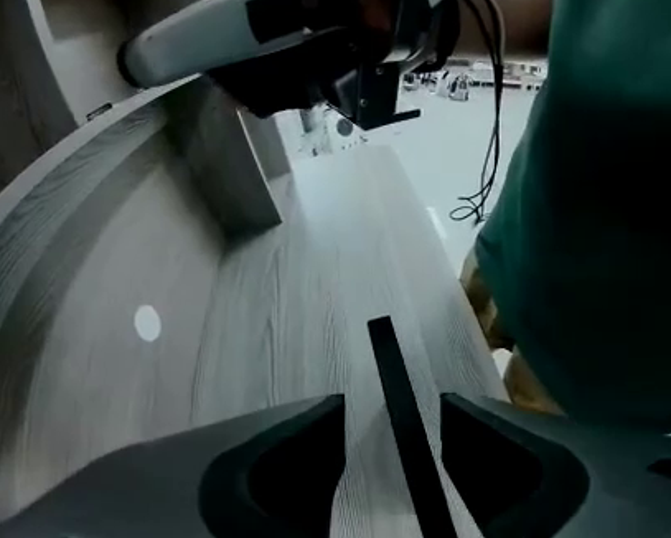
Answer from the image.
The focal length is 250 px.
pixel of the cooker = cooker not found
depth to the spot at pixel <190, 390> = 35.1 cm
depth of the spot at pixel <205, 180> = 48.1 cm
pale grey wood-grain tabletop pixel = <259, 302>
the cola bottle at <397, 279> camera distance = not in frame
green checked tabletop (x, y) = not in view
